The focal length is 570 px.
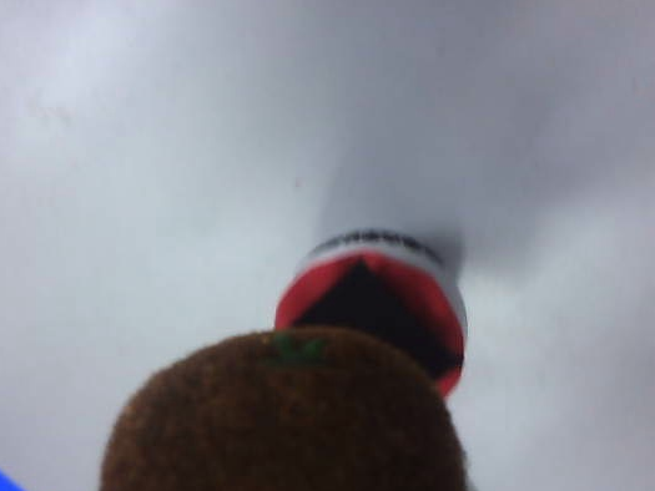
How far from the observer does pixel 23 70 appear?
0.673 ft

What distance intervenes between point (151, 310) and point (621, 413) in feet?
0.568

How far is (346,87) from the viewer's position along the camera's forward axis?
0.182m

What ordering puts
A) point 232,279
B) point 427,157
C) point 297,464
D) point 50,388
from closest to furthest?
point 297,464, point 427,157, point 232,279, point 50,388

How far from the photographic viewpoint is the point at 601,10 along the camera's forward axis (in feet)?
0.527

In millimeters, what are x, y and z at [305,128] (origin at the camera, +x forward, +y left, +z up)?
(188, 7, 39)

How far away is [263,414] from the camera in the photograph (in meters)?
0.071

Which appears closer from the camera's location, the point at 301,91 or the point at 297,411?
the point at 297,411

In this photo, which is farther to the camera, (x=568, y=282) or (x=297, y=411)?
(x=568, y=282)

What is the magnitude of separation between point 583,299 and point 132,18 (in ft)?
0.575

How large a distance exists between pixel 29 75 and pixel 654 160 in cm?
21.0

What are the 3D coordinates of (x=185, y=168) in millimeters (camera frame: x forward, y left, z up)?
(202, 50, 27)

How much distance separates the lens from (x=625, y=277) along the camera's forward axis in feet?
0.588

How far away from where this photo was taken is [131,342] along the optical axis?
22.6 cm

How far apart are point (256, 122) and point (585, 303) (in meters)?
0.124

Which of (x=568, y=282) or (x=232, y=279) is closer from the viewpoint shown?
(x=568, y=282)

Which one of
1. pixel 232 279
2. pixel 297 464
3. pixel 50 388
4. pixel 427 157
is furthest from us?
pixel 50 388

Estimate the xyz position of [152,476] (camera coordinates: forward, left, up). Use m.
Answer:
(0.069, 0.021, -0.028)

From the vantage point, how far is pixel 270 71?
186 millimetres

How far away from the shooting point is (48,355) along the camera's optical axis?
0.775 feet

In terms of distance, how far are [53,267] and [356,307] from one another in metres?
0.140

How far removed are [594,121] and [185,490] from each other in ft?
0.509

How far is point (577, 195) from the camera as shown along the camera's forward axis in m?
0.176
